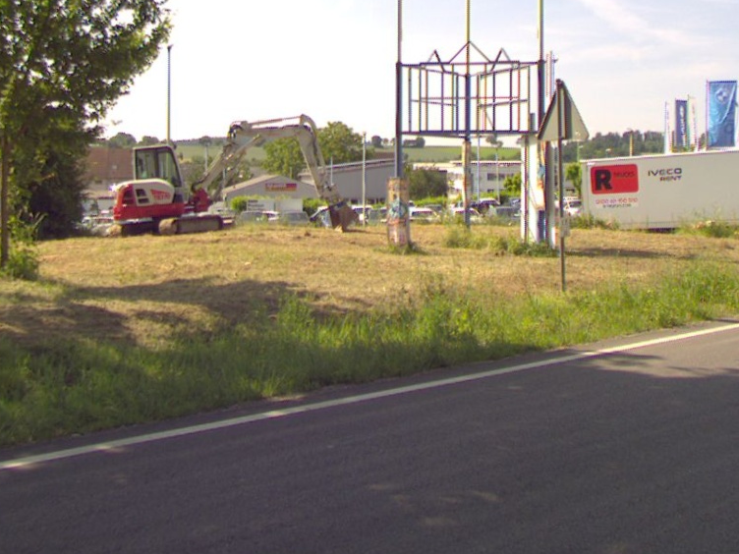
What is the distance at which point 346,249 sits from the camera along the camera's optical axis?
19.0 meters

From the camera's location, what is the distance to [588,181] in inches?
1449

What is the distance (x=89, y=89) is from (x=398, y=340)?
7.27 meters

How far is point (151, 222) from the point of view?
86.8ft

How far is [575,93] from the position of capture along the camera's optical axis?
41.6ft

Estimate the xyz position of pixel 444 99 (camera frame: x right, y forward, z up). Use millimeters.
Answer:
(1848, 24375, 4271)

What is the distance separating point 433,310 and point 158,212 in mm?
16467

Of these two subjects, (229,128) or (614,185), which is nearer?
(229,128)

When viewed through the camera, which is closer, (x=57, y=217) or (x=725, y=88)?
(x=57, y=217)

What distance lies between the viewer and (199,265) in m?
15.5

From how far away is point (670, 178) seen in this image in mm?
36493

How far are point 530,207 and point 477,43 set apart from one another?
3.92 m

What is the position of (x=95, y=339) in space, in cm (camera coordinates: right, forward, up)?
(-275, 965, -60)

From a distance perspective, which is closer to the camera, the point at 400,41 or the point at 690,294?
the point at 690,294

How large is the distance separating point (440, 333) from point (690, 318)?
4383mm

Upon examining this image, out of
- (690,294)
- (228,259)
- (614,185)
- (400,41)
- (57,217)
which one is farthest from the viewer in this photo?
(614,185)

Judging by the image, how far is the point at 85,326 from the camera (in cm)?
1014

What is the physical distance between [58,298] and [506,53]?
579 inches

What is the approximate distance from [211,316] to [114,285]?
9.34 ft

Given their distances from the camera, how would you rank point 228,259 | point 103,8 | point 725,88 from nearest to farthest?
point 103,8 → point 228,259 → point 725,88

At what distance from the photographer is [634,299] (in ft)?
43.2

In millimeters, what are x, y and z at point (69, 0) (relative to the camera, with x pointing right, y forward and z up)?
(-3925, 12185, 3460)

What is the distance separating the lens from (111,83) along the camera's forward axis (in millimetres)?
13022
